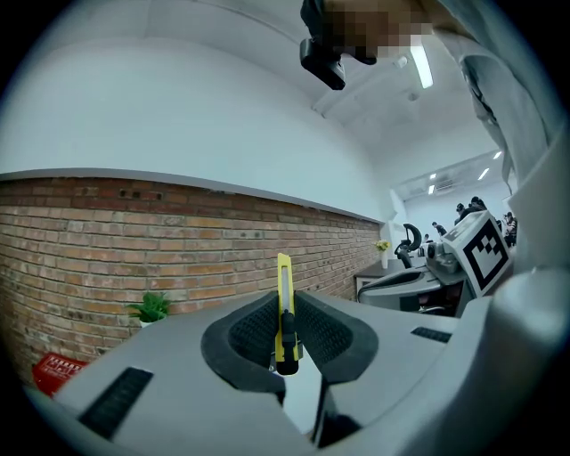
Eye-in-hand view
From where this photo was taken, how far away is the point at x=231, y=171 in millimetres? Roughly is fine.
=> ~633 millimeters
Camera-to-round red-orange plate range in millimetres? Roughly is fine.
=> round red-orange plate not visible
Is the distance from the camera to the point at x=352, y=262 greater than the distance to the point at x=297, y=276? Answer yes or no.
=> yes
